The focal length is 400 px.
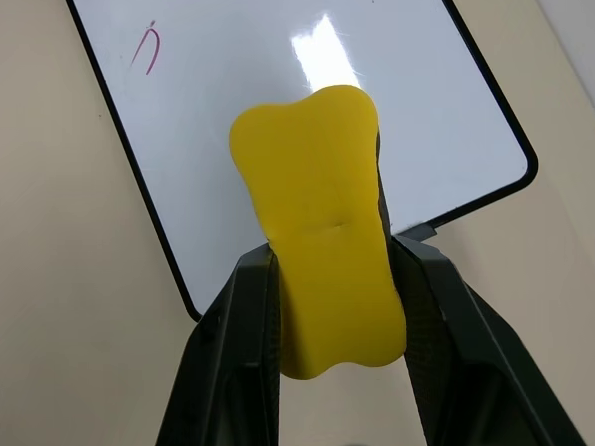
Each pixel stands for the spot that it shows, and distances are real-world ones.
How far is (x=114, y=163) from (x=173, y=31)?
0.085m

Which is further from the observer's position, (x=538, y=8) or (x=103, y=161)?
(x=538, y=8)

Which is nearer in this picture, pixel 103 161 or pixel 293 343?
pixel 293 343

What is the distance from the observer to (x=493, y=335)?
64mm

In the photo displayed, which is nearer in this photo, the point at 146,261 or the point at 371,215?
the point at 371,215

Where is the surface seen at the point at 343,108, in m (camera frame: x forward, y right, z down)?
(0.089, 0.010, -0.026)

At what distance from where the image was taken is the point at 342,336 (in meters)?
0.083

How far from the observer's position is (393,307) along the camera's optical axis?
0.268 ft

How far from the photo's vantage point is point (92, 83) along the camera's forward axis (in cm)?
23.8

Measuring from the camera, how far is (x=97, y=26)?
23.4 cm

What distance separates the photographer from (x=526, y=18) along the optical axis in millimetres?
321

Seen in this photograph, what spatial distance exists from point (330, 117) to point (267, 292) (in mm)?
42

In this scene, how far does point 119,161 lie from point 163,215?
0.043m

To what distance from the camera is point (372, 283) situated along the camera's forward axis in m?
0.083

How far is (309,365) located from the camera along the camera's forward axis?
8.4 cm

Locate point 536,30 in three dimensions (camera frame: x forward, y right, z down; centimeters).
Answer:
(32.1, 19.8, -15.9)
